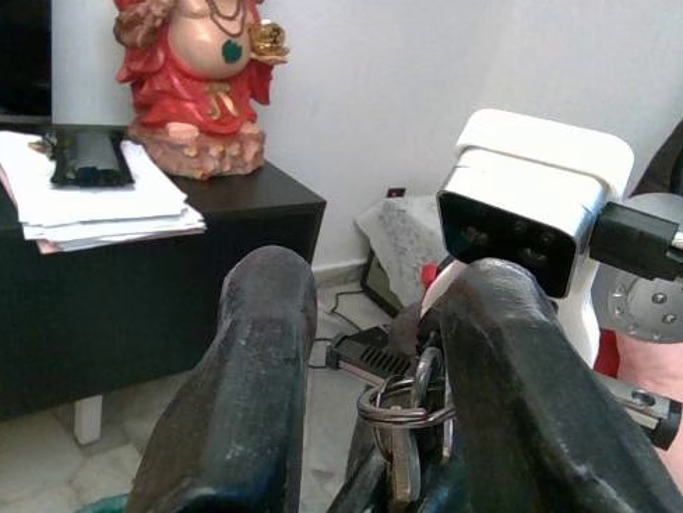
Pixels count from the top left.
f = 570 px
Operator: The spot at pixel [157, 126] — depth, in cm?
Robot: 93.9 cm.
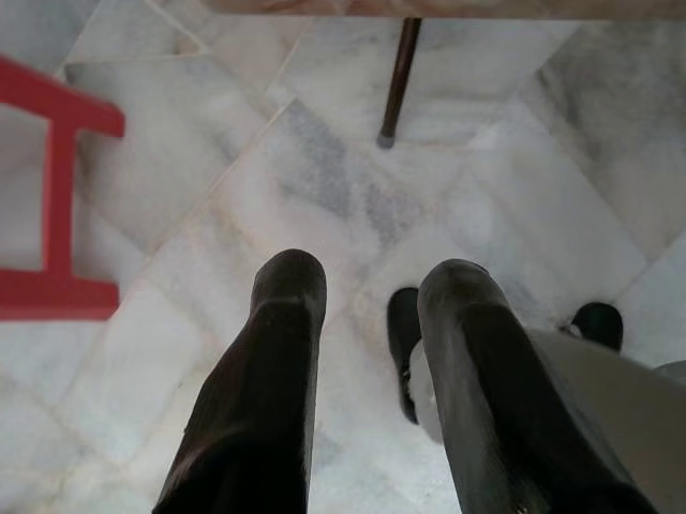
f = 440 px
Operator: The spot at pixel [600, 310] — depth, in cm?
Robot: 60.7 cm.
